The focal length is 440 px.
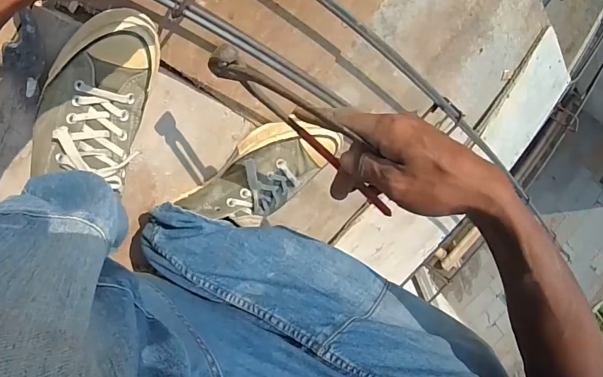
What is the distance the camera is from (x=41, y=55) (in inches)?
13.23

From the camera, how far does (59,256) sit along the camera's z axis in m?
0.138

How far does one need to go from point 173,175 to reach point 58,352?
42.4 cm

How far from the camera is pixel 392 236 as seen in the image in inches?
30.83

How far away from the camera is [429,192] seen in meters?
0.297

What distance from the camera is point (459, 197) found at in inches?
11.56

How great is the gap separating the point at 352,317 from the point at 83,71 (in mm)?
335

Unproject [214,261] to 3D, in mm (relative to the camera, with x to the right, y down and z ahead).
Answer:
(-87, 75, 435)

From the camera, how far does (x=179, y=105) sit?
0.450 metres

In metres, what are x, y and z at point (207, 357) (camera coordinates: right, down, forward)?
(-0.075, 0.148, 0.354)

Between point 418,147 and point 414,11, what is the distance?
0.294 m

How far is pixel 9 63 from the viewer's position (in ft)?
1.062

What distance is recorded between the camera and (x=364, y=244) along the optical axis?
2.518 ft

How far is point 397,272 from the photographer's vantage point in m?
0.856

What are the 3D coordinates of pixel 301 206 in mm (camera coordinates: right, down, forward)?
(0, 25, 629)
